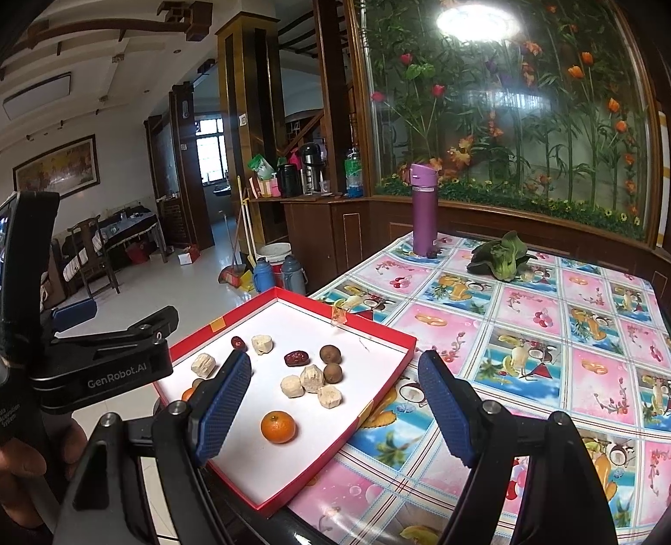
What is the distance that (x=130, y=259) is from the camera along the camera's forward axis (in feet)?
10.40

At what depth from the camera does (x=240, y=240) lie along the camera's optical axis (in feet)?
7.67

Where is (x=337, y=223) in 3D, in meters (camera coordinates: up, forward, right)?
(0.300, 1.627, 0.011)

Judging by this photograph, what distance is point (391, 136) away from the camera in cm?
140.9

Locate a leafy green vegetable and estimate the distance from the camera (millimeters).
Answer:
(502, 258), 452 millimeters

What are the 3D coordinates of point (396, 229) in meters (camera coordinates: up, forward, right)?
(0.256, 1.538, 0.363)

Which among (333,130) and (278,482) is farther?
(333,130)

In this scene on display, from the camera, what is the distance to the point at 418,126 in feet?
4.21

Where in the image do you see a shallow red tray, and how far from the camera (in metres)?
(372,361), 0.312 metres

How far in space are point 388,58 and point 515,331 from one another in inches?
63.43

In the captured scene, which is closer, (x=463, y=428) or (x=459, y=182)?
(x=463, y=428)

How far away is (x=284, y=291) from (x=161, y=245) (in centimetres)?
359.3

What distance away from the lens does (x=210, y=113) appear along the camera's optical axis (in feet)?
14.18

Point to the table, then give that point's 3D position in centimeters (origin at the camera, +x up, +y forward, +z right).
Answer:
[554, 335], at (-9.5, 30.2, 34.2)

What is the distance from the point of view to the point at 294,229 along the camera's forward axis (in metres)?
1.84

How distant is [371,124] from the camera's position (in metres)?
1.42

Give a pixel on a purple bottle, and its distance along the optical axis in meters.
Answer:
(424, 210), 0.585 meters

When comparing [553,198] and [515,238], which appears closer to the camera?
[515,238]

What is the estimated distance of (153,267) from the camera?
298.5 cm

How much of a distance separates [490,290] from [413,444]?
1.167 ft

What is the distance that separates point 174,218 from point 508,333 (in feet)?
13.93
